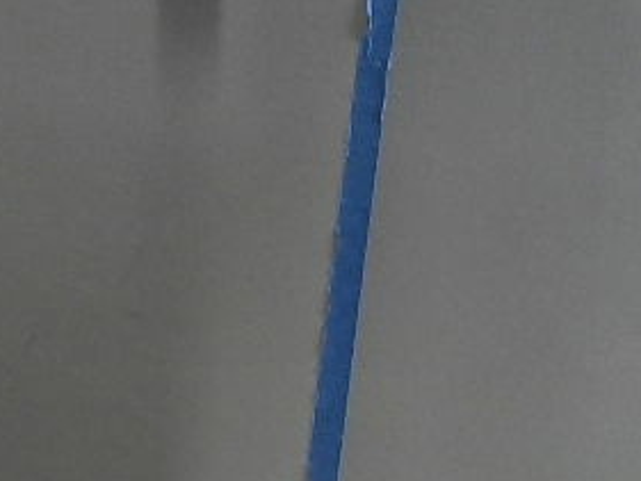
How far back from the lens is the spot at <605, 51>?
Maybe 323 millimetres.
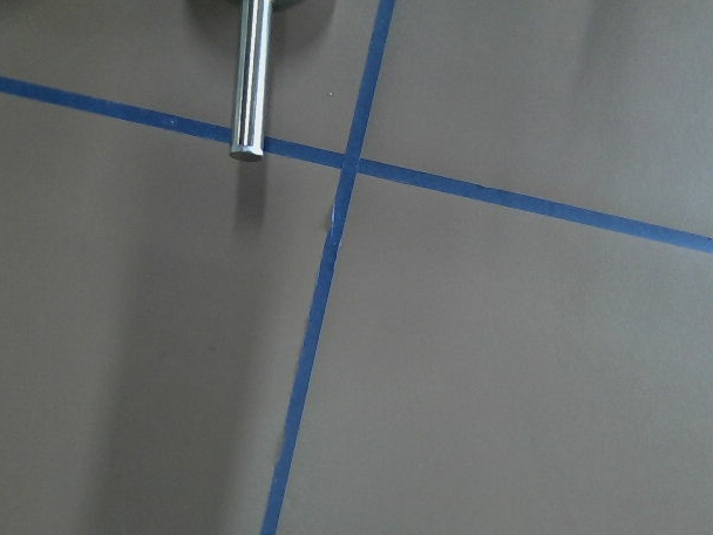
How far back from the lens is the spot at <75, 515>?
Maybe 355 millimetres.
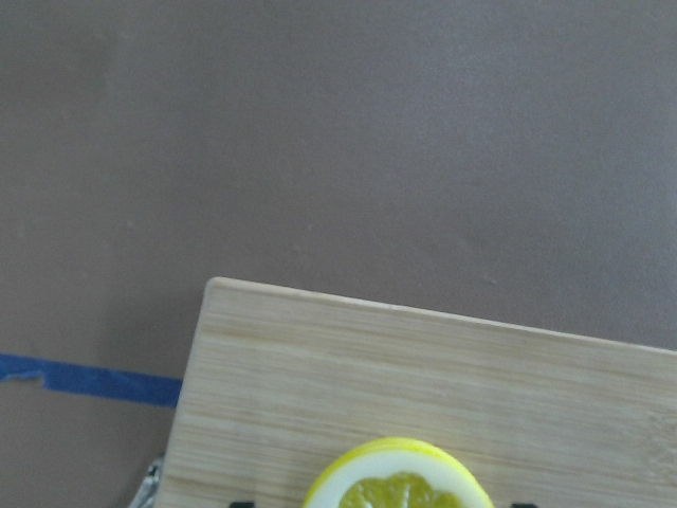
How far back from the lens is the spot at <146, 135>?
Maybe 202 millimetres.
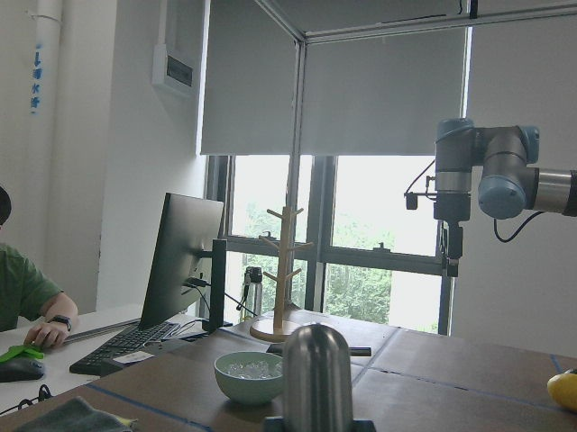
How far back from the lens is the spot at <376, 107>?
Maybe 2514 millimetres.
